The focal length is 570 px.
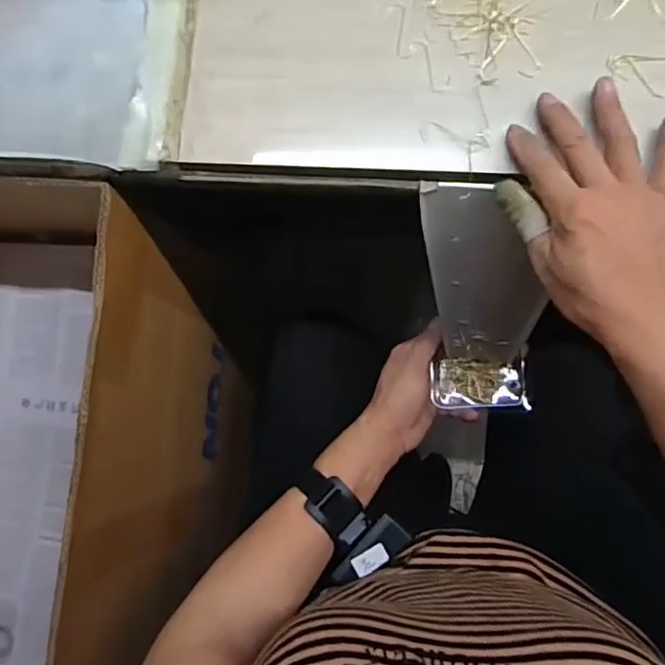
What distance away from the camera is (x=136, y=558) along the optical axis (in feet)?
1.747

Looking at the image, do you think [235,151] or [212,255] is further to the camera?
[212,255]

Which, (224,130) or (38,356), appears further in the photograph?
(38,356)

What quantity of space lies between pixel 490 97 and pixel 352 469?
0.296 metres

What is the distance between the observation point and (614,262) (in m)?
0.326

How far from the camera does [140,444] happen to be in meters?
0.525

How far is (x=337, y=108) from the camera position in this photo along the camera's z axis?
1.359 ft

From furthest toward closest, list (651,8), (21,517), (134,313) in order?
(21,517), (134,313), (651,8)

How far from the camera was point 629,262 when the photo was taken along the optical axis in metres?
0.327

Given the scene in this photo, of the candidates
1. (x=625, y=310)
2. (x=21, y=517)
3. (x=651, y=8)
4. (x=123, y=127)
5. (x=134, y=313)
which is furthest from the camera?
(x=21, y=517)

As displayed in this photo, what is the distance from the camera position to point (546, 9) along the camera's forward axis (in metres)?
0.388

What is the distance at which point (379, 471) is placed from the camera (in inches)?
18.73

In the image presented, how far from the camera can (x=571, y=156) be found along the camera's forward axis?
348 mm

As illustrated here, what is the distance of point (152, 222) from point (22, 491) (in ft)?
1.070

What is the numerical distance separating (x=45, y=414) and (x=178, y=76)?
1.328 feet

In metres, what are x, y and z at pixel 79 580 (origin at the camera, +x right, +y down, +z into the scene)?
(-0.194, 0.191, 0.437)

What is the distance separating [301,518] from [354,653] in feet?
0.524

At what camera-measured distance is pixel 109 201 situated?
1.472ft

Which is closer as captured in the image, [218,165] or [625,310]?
[625,310]

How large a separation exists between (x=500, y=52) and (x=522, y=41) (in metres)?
0.017

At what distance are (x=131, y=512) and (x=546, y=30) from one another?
1.673ft

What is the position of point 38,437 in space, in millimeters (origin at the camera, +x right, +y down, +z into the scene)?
(-325, 117, 630)

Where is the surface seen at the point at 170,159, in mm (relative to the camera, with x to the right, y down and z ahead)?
(-122, -130, 430)
